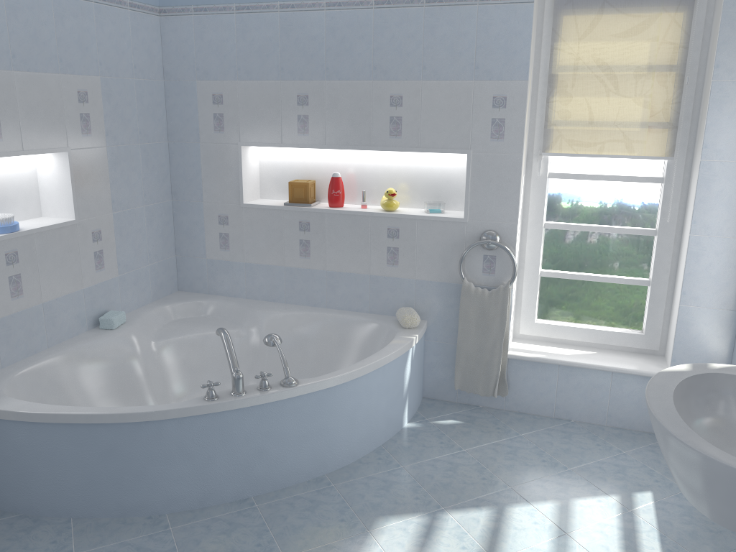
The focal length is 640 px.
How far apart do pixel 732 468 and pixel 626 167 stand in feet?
6.77

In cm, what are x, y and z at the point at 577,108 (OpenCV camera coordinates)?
(100, -80, 306)

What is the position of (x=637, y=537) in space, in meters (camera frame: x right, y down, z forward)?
(1.01, 0.98, 2.38)

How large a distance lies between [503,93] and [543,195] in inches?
22.4

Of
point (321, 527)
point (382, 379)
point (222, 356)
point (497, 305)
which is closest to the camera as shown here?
point (321, 527)

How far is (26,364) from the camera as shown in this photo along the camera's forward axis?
276 cm

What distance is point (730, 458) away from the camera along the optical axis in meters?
1.34

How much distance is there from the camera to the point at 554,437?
3098mm

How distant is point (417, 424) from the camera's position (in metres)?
3.21

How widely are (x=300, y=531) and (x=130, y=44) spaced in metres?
2.51

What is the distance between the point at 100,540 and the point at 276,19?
2.51m

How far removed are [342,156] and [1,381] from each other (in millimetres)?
1968

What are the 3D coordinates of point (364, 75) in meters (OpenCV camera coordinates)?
(-0.02, -1.00, 3.18)

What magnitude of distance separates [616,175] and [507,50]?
2.64ft

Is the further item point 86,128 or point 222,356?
point 222,356

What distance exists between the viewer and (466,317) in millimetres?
3240

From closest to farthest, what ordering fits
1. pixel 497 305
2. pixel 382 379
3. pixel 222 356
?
pixel 382 379, pixel 497 305, pixel 222 356

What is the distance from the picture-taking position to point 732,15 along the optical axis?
263 cm

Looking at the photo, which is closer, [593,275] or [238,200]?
[593,275]

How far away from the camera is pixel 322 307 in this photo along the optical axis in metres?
3.57

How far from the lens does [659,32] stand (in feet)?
9.43

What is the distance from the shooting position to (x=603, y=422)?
3213 mm

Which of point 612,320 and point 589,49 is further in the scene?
point 612,320
